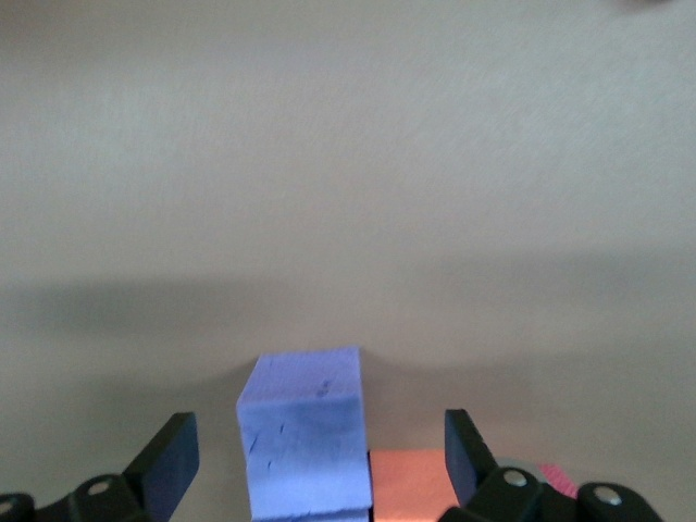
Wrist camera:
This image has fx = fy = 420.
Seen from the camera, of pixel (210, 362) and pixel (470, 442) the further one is pixel (210, 362).
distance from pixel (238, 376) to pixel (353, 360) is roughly 7.4 centimeters
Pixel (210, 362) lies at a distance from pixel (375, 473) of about 11.7 centimeters.
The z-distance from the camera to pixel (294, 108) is 23.3 centimeters.
